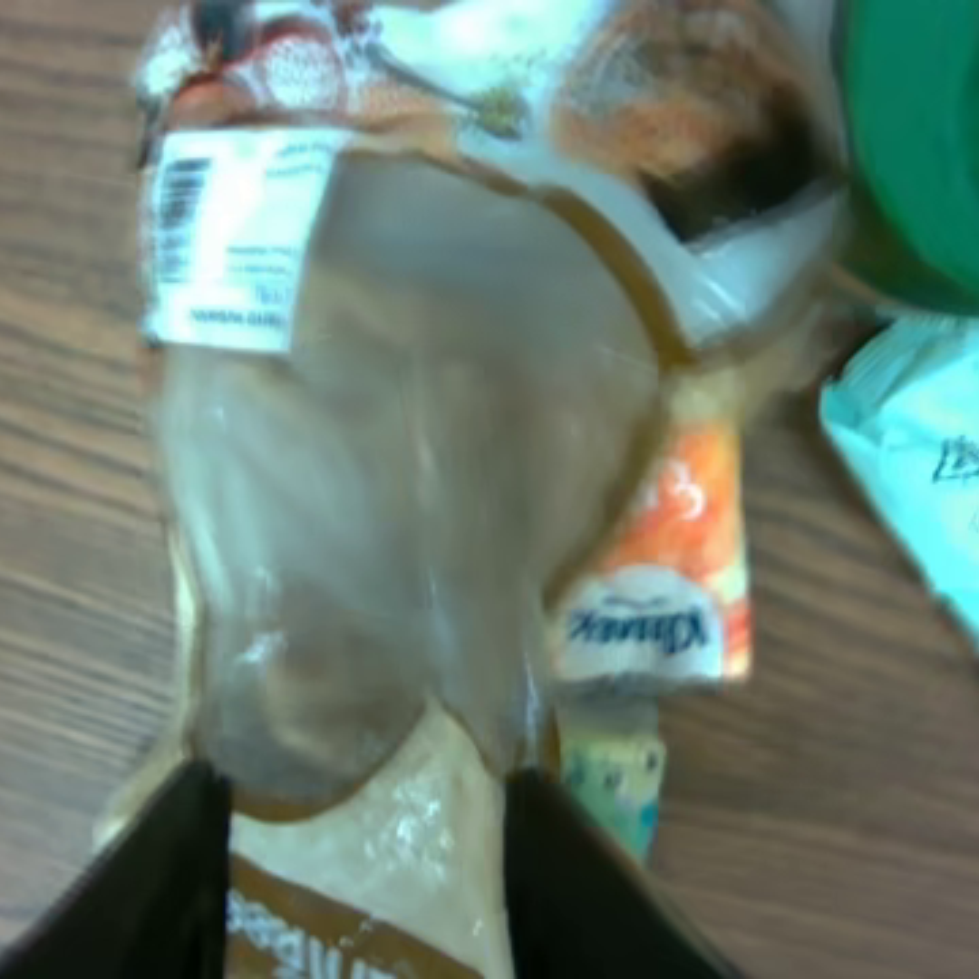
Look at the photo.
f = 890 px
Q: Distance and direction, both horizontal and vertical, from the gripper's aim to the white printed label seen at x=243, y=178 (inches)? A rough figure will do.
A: 1 inch left / 2 inches up
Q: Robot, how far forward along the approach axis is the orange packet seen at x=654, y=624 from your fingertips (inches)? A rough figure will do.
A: 3 inches
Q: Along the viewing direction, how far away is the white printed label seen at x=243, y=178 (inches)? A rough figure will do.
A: 5 inches
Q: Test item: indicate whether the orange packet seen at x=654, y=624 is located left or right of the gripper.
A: Right
